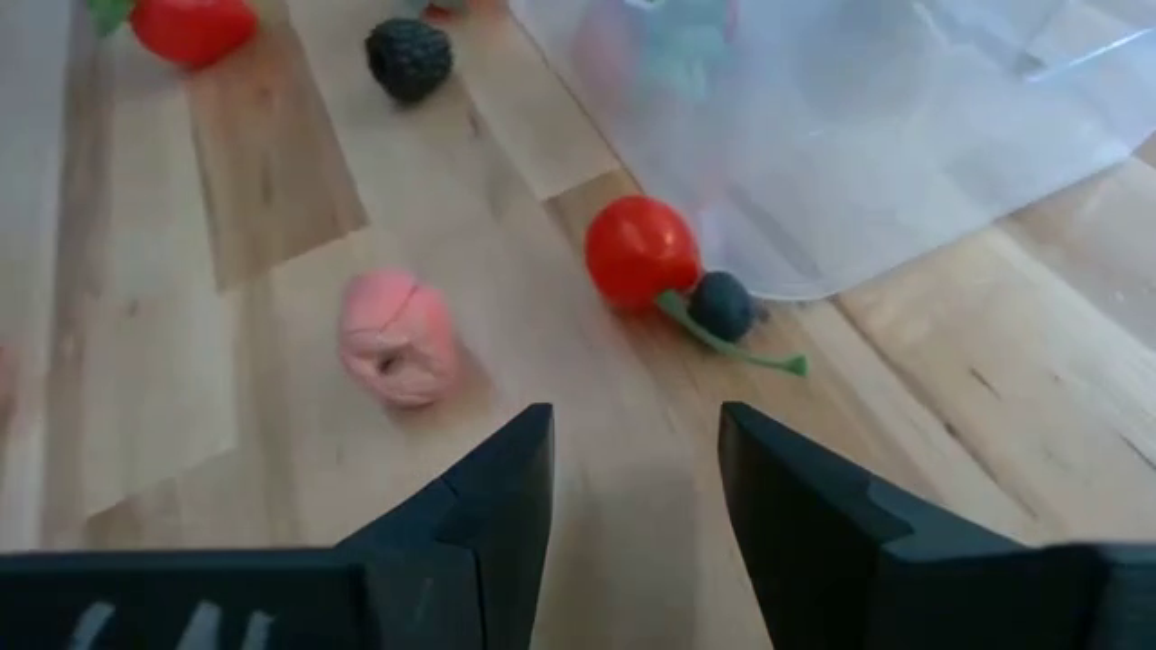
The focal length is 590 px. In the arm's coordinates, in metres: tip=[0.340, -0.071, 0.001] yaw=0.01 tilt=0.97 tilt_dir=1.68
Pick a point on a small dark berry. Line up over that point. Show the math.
Small dark berry: pixel (719, 307)
Spot straight below the gripper: (647, 453)
Offset right in the image ~ 0.018 m
Offset up in the image ~ 0.028 m
Image right, in the arm's axes = (cos(yaw), sin(yaw)) = (cos(0.01), sin(0.01)) = (1.000, 0.010)
Image up, in the arm's axes = (-sin(yaw), cos(yaw)) = (-0.010, 1.000)
Move = offset right * image right + offset up * image up = 0.018 * (1.000, 0.010) + 0.028 * (-0.010, 1.000) = (0.018, 0.028) m
Goal = tip + move = (0.340, -0.071) + (0.018, 0.028) = (0.358, -0.043) m
Distance to move = sqrt(0.018**2 + 0.028**2) = 0.033 m
Lined up to begin with (within 0.02 m)? 0.033 >= 0.02, so no
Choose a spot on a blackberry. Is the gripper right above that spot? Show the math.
Blackberry: pixel (407, 46)
Spot straight below the gripper: (647, 453)
Offset right in the image ~ -0.065 m
Offset up in the image ~ 0.125 m
Image right, in the arm's axes = (cos(yaw), sin(yaw)) = (cos(0.01), sin(0.01)) = (1.000, 0.010)
Image up, in the arm's axes = (-sin(yaw), cos(yaw)) = (-0.010, 1.000)
Move = offset right * image right + offset up * image up = -0.065 * (1.000, 0.010) + 0.125 * (-0.010, 1.000) = (-0.066, 0.124) m
Goal = tip + move = (0.340, -0.071) + (-0.066, 0.124) = (0.274, 0.053) m
Distance to move = sqrt((-0.066)**2 + 0.124**2) = 0.140 m
Lined up (within 0.02 m)? 0.140 >= 0.02, so no
